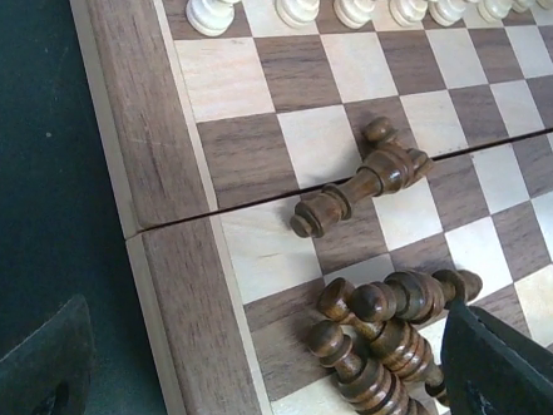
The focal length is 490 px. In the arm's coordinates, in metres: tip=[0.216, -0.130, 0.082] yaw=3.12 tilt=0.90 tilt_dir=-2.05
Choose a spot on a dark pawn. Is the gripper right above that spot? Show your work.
Dark pawn: pixel (374, 390)
Spot straight below the gripper: (182, 330)
Offset right in the image ≈ 0.056 m
Offset up in the image ≈ -0.017 m
Image right, in the arm's axes = (cos(yaw), sin(yaw)) = (cos(3.12), sin(3.12)) = (-1.000, 0.022)
Image up, in the arm's axes = (-sin(yaw), cos(yaw)) = (-0.022, -1.000)
Move = offset right × image right + offset up × image up = 0.056 × (-1.000, 0.022) + (-0.017) × (-0.022, -1.000) = (-0.056, 0.018) m
Target = tip + move = (0.216, -0.130) + (-0.056, 0.018) = (0.160, -0.112) m
Length of the move = √((-0.056)² + 0.018²) = 0.059 m
Lined up (within 0.02 m)? 0.059 ≥ 0.02, so no
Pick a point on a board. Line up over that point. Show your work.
Board: pixel (531, 213)
Spot straight below the gripper: (182, 330)
Offset right in the image ≈ 0.162 m
Offset up in the image ≈ 0.052 m
Image right, in the arm's axes = (cos(yaw), sin(yaw)) = (cos(3.12), sin(3.12)) = (-1.000, 0.022)
Image up, in the arm's axes = (-sin(yaw), cos(yaw)) = (-0.022, -1.000)
Move = offset right × image right + offset up × image up = 0.162 × (-1.000, 0.022) + 0.052 × (-0.022, -1.000) = (-0.163, -0.048) m
Target = tip + move = (0.216, -0.130) + (-0.163, -0.048) = (0.053, -0.178) m
Length of the move = √((-0.163)² + (-0.048)²) = 0.170 m
Lined up before the move (within 0.02 m)? 0.170 ≥ 0.02, so no
